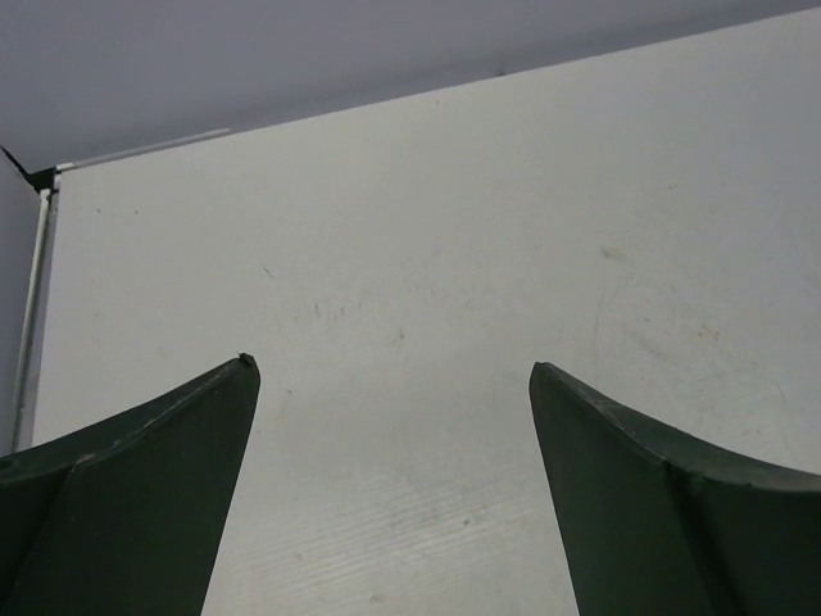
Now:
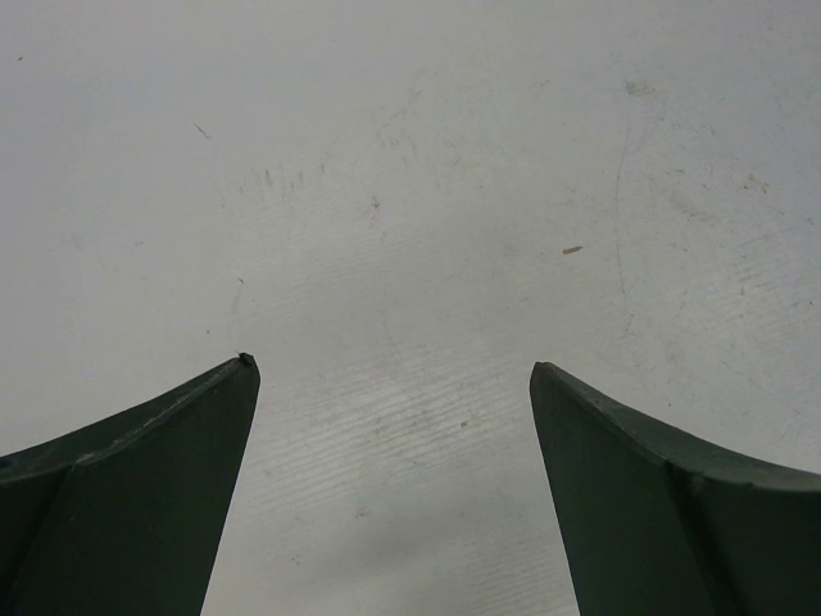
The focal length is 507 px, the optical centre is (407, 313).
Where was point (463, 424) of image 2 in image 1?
[465, 522]
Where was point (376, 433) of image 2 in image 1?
[392, 526]
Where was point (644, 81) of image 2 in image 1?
[617, 248]
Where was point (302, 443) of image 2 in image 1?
[329, 531]
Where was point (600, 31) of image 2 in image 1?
[582, 209]
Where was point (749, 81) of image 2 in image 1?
[700, 251]
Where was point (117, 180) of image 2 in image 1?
[197, 306]
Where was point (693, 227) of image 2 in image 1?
[658, 365]
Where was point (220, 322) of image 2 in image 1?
[269, 425]
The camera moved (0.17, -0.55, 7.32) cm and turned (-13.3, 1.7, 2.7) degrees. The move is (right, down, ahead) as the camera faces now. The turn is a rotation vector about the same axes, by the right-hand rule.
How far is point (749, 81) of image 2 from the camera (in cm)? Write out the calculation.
Match in image 1: (700, 251)
Lens distortion: small
With the camera's turn undone = (700, 251) rotated by (13.3, -1.7, -2.7) degrees = (691, 114)
Disparity in x = 691 − 749 = -58 px
Pixels from centre = 691 − 407 = 284 px
Depth = (focal length × move right − pixels from centre × move ahead) / disparity = (507 × 0.17 − 284 × 7.32) / (-58) = (86.19 − 2078.88) / (-58) = -1992.69 / (-58) = 34.4 cm
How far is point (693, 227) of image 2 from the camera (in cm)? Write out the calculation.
Match in image 1: (658, 365)
Lens distortion: small
With the camera's turn undone = (658, 365) rotated by (13.3, -1.7, -2.7) degrees = (640, 235)
Disparity in x = 640 − 693 = -53 px
Pixels from centre = 640 − 407 = 233 px
Depth = (focal length × move right − pixels from centre × move ahead) / disparity = (507 × 0.17 − 233 × 7.32) / (-53) = (86.19 − 1705.56) / (-53) = -1619.37 / (-53) = 30.6 cm
